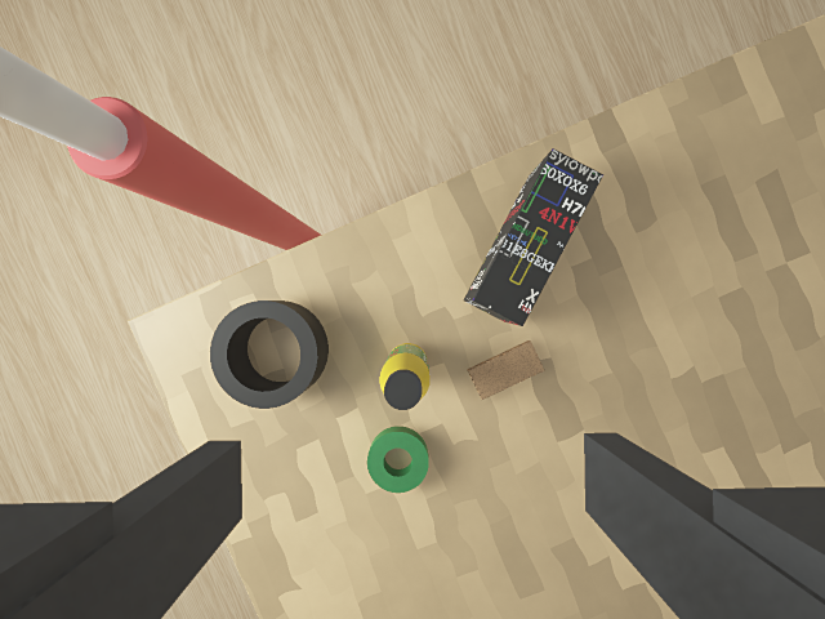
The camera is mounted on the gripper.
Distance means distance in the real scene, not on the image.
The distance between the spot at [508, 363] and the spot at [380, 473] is 0.186 metres.
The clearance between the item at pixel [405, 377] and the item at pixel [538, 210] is 0.072 metres.
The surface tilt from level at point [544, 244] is 0°.
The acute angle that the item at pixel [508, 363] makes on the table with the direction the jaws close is 25°.
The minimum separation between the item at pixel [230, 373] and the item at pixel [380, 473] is 0.093 metres.
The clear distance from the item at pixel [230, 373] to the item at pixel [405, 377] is 0.069 metres.
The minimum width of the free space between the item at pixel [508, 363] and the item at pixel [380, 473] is 0.081 metres.
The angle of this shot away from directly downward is 2°.
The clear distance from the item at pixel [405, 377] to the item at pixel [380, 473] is 0.051 metres.
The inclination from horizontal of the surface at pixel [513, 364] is 0°.
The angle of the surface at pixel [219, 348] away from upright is 89°.
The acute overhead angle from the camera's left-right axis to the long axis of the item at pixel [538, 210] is 62°.
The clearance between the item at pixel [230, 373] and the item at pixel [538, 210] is 0.160 metres.
